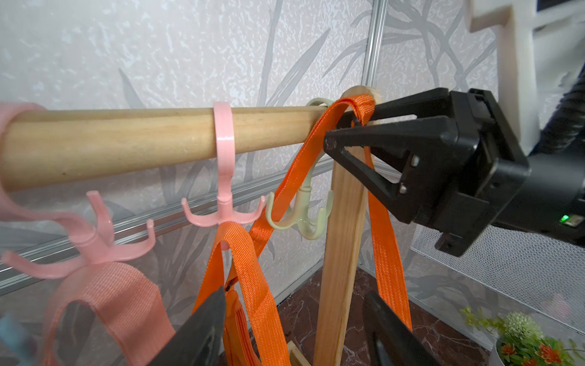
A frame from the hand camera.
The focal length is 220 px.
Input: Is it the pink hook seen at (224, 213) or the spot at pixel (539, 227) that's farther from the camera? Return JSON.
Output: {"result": "pink hook seen at (224, 213)"}
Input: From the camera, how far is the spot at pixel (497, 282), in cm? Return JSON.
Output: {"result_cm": 52.5}
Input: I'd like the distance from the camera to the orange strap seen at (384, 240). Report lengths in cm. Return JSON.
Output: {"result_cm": 18.0}
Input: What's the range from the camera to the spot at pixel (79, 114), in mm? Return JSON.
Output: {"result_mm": 90}
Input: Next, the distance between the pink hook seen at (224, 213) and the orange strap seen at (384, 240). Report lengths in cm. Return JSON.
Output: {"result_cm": 13.6}
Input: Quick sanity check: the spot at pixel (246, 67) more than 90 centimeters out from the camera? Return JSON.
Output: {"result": false}
